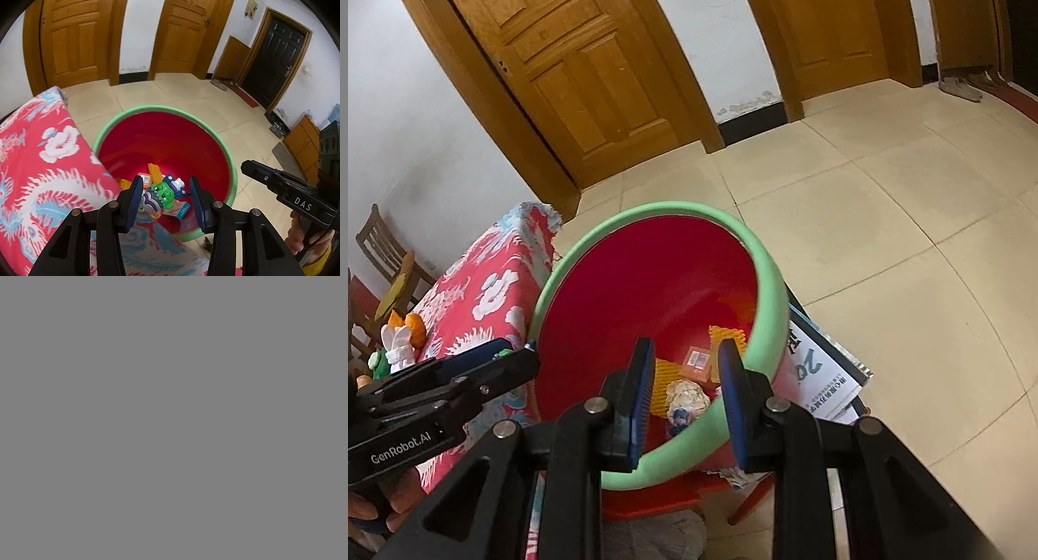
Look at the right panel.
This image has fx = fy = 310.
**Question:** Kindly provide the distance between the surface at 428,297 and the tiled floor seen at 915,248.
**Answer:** 45.8 inches.

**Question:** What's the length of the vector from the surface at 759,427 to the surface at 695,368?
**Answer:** 13.2 inches.

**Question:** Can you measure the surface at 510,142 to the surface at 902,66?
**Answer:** 87.4 inches.

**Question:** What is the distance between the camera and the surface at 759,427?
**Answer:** 3.0 inches.

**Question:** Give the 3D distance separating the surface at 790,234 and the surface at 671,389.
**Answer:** 26.6 inches.

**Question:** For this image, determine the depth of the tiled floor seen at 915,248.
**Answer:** 27.4 inches.

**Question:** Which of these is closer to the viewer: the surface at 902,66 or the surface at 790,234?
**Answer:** The surface at 790,234.

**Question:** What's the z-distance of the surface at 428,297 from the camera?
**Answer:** 16.4 inches.

